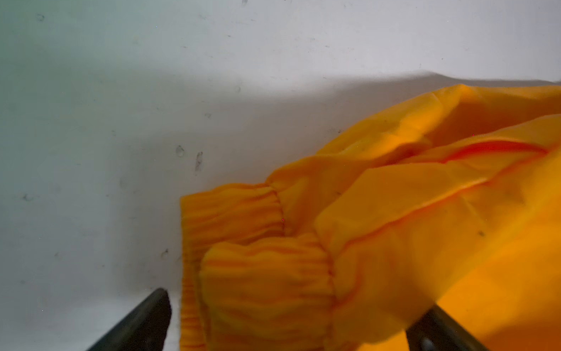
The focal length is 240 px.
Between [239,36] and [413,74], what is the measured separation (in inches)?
4.97

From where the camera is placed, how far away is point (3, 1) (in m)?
0.105

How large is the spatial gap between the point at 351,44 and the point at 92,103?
0.499ft

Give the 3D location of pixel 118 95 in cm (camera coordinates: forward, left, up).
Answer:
(11.7, 7.9, 3.7)

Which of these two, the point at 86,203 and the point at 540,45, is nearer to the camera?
the point at 86,203

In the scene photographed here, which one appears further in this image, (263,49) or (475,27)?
(475,27)

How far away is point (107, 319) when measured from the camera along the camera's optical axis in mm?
115

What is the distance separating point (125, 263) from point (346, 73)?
159 mm

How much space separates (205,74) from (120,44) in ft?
0.136

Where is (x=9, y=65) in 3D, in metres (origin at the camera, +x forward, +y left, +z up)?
(0.105, 0.119, 0.045)

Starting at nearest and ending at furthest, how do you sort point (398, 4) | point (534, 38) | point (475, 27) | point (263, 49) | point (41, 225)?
point (41, 225) < point (263, 49) < point (398, 4) < point (475, 27) < point (534, 38)

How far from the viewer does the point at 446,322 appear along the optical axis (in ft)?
0.247

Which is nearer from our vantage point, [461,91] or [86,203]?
[86,203]

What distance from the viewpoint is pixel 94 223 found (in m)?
0.114

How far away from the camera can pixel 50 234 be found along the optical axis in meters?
0.109

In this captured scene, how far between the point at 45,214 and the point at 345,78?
0.171 m

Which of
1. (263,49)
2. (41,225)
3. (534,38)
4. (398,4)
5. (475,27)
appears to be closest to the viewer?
(41,225)

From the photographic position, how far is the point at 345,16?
155 mm

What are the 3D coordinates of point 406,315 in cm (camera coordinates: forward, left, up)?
(8.3, -4.3, -4.4)

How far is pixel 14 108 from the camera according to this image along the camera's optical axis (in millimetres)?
106

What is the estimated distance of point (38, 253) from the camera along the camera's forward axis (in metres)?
0.108

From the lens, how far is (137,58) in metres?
0.120

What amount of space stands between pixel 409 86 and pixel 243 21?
0.121 meters
